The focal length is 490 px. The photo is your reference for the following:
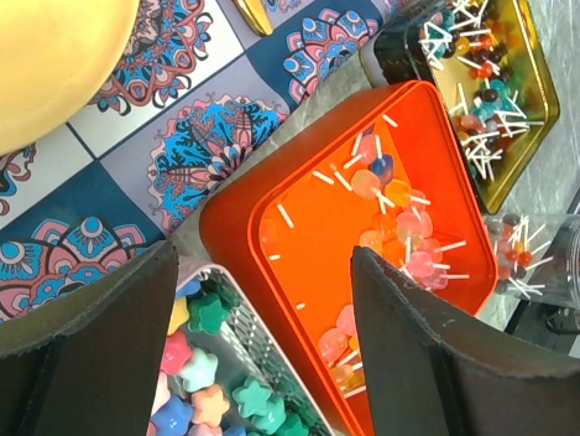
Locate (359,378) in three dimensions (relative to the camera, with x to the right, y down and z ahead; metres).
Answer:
(0.050, 0.116, 0.357)

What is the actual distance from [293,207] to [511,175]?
223 millimetres

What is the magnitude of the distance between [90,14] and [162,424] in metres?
0.21

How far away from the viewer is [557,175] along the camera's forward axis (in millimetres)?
594

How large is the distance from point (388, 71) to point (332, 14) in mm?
59

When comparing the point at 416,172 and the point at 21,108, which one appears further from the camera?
the point at 416,172

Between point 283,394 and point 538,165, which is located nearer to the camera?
point 283,394

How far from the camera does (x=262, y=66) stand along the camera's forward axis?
1.016 ft

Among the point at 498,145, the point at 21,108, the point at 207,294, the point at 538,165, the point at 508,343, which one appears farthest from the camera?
the point at 538,165

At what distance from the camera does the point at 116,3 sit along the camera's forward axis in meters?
0.24

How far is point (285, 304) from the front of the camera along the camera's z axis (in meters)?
0.27

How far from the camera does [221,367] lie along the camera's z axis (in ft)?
0.97

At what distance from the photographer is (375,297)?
11.5cm

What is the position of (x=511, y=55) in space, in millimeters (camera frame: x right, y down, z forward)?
(217, -160, 469)

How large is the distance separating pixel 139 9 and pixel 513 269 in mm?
403

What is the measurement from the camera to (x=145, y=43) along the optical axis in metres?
0.26

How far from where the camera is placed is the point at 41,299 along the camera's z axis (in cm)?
22.8

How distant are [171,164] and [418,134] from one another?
193 millimetres

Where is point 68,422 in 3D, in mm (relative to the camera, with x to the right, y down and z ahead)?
(-36, 33, 78)

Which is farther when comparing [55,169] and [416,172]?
[416,172]

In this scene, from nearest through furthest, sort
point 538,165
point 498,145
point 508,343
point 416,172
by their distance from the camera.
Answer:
point 508,343, point 416,172, point 498,145, point 538,165

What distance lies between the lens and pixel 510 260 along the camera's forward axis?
1.557 feet

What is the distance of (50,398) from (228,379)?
236 millimetres
